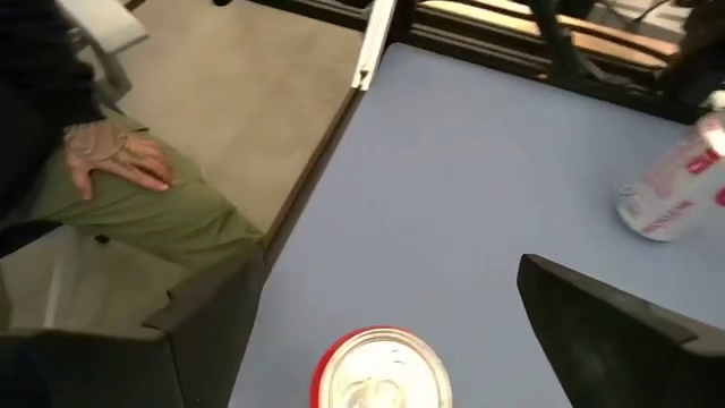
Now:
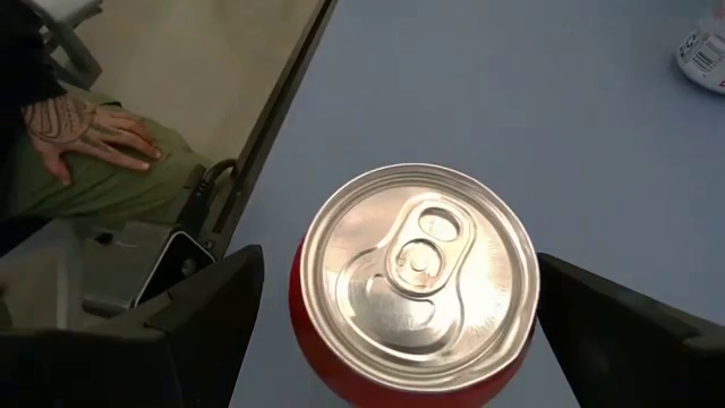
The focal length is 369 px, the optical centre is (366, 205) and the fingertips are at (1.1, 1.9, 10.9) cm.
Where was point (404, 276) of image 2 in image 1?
[378, 403]
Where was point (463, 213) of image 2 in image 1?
[418, 368]
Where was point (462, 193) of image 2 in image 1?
[421, 353]
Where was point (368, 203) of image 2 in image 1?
[363, 354]
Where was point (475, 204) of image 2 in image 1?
[426, 363]
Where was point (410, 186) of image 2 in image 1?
[389, 342]
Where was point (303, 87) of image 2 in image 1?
[325, 177]
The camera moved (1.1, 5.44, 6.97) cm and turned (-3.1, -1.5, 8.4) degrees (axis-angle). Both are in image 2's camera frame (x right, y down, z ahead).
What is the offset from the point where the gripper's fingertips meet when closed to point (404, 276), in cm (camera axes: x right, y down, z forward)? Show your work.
Same point in image 1: (378, 403)
Lens distortion: small
Corrected for the turn = (378, 403) rotated by (3.1, 1.5, -8.4) degrees = (414, 374)
Disparity in y = 374 − 276 = 98 px
Pixels from centre = 374 − 205 = 169 px
Depth = (focal length × move down − pixels from centre × move ahead) ÷ disparity = (369 × 5.44 − 169 × 6.97) ÷ 98 = (2007.36 − 1177.93) ÷ 98 = 829.43 ÷ 98 = 8.5 cm
Right of the camera = (x − centre x) × depth ÷ focal length = (404 − 366) × 8.5 ÷ 369 = 0.9 cm
Down from the camera = (y − centre y) × depth ÷ focal length = (276 − 205) × 8.5 ÷ 369 = 1.6 cm
From the fingertips = (right, down, depth) − fingertips = (0.9, 1.6, 8.5) − (1.1, 1.9, 10.9) = (-0.2, -0.3, -2.4) cm
Would closing now pinch that exact spot? maybe
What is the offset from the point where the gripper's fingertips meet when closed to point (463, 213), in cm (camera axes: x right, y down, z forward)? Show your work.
Same point in image 1: (418, 368)
Lens distortion: small
Corrected for the turn = (418, 368) rotated by (3.1, 1.5, -8.4) degrees = (448, 336)
Disparity in y = 336 − 213 = 123 px
Pixels from centre = 336 − 205 = 131 px
Depth = (focal length × move down − pixels from centre × move ahead) ÷ disparity = (369 × 5.44 − 131 × 6.97) ÷ 123 = (2007.36 − 913.07) ÷ 123 = 1094.29 ÷ 123 = 8.9 cm
Right of the camera = (x − centre x) × depth ÷ focal length = (463 − 366) × 8.9 ÷ 369 = 2.3 cm
Down from the camera = (y − centre y) × depth ÷ focal length = (213 − 205) × 8.9 ÷ 369 = 0.2 cm
From the fingertips = (right, down, depth) − fingertips = (2.3, 0.2, 8.9) − (1.1, 1.9, 10.9) = (1.2, -1.7, -2.0) cm
Would closing now pinch that exact spot? no
